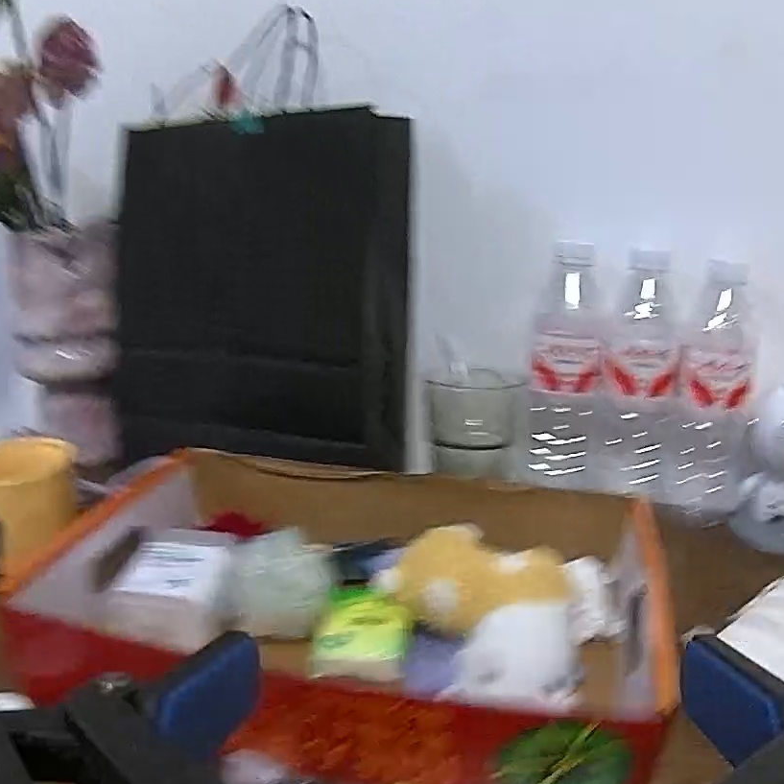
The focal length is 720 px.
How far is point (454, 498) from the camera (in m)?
0.487
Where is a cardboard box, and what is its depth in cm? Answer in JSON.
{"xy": [324, 727], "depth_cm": 28.7}
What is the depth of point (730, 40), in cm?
48.8
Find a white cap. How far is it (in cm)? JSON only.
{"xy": [569, 250], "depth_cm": 55.0}
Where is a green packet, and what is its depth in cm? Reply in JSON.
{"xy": [362, 636], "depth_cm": 38.8}
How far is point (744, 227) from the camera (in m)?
0.546
